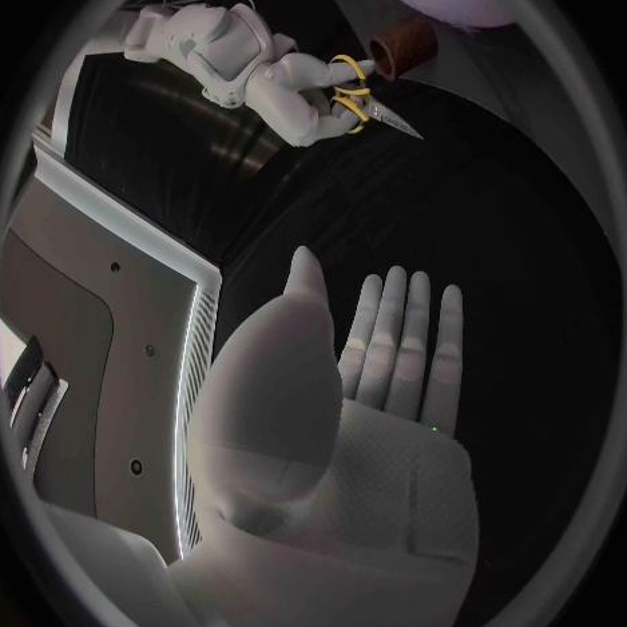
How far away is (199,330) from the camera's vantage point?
132.6 cm

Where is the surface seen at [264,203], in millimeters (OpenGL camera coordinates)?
(-356, 632, -1187)

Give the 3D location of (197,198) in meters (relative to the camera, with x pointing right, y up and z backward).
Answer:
(-0.861, 0.682, -1.079)

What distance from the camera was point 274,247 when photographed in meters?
1.026

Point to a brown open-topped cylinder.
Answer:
(399, 48)

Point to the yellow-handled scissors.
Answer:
(352, 102)

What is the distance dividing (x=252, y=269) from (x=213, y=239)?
564mm

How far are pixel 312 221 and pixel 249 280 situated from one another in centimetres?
57.6

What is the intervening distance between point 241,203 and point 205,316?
80.7 cm

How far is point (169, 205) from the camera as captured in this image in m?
1.065

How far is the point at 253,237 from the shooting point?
1.296 meters

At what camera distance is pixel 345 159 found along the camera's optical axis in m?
0.758

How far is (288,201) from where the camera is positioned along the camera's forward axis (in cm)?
104.1

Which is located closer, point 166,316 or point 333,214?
point 333,214

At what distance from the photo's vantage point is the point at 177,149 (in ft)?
2.554

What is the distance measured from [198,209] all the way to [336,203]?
109.7 centimetres

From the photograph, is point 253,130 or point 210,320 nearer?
point 253,130

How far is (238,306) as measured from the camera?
3.951ft
